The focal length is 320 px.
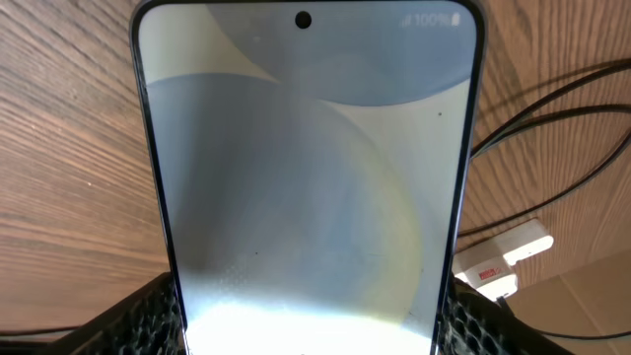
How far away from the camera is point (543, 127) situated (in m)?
0.235

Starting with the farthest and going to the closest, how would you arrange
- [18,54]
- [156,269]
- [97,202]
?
[156,269] > [97,202] > [18,54]

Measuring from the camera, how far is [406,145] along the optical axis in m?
0.074

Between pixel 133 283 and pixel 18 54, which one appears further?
pixel 133 283

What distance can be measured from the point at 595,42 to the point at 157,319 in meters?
0.250

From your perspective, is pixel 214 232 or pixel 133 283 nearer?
pixel 214 232

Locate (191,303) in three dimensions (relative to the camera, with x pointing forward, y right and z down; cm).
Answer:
(9.0, -3.5, 3.5)

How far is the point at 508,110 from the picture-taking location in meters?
0.210

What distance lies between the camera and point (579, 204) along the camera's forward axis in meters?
0.375

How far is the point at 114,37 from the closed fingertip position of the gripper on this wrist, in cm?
12.1

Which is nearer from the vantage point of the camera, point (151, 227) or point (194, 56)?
point (194, 56)

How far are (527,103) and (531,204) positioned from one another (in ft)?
0.589

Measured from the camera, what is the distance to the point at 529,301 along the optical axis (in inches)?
26.48

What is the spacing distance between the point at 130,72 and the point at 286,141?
0.100 meters

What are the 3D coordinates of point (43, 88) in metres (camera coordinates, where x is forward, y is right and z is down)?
(0.132, -0.113, -0.037)

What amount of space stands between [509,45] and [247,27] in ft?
0.527

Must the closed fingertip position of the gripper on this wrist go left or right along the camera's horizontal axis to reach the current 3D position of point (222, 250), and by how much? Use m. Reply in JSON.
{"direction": "left", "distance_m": 0.024}

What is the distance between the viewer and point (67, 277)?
24.3 centimetres

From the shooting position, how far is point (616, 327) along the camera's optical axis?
588mm

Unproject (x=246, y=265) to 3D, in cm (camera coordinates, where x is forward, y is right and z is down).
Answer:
(8.6, -1.9, 2.4)

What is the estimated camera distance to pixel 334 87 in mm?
70

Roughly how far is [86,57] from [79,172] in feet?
0.233

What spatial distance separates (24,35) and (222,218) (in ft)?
0.357

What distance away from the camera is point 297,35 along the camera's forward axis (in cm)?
6.7

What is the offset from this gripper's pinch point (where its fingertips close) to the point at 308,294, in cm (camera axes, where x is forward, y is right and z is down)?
(-0.7, -0.1, -0.2)

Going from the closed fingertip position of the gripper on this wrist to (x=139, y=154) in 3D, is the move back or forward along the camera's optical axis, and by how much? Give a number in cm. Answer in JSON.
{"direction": "forward", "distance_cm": 7.5}

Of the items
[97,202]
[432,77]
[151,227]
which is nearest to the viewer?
[432,77]
